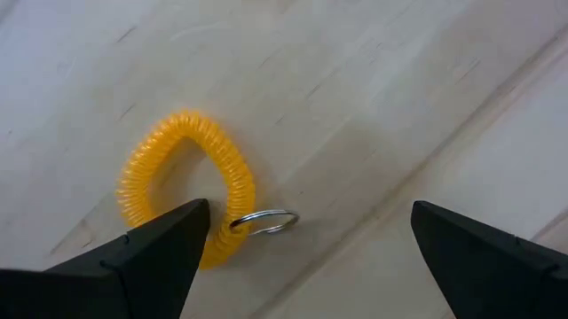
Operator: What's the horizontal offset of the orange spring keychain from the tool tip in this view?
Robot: Left: 4.4 cm
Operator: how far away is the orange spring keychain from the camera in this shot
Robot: 9.9 cm
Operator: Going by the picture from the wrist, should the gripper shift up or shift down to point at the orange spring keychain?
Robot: Up
